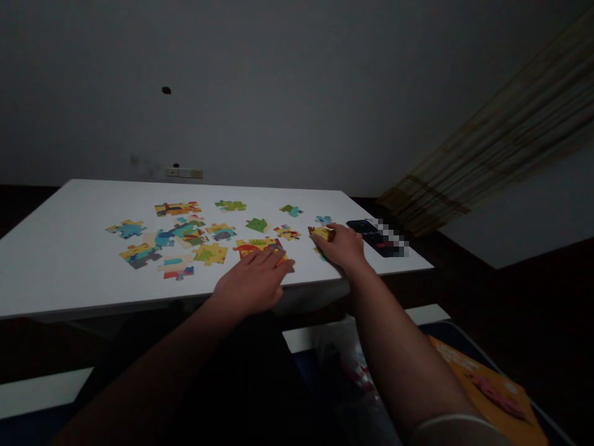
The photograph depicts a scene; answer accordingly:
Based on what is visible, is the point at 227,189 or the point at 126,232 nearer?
the point at 126,232

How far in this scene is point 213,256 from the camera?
1.166ft

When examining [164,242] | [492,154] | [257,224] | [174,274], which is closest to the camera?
[174,274]

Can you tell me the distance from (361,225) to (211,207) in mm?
437

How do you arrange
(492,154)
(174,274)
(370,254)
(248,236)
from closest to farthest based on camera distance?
(174,274), (248,236), (370,254), (492,154)

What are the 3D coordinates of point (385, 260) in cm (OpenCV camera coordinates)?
(21.6, 12.7, 55.3)

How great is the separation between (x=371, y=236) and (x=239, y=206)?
1.249 feet

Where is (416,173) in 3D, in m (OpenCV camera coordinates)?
(1.007, -0.573, 1.930)

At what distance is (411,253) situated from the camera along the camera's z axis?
58.5 cm

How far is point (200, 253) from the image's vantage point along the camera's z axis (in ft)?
1.146

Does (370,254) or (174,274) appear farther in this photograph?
(370,254)

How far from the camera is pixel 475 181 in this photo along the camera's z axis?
168.8cm

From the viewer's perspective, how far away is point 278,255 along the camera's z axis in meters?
0.390

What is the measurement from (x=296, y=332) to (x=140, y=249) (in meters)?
0.502

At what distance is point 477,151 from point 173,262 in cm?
210.9

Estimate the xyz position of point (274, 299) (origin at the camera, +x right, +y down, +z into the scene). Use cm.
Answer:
(-4.0, 16.9, 32.2)

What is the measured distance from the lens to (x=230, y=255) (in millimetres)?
375

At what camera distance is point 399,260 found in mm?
563

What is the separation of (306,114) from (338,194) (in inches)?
56.09

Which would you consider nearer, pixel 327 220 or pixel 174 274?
pixel 174 274

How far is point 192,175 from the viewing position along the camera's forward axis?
4.097 ft

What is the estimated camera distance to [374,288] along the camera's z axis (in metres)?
0.373

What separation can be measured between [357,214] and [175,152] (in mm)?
1263
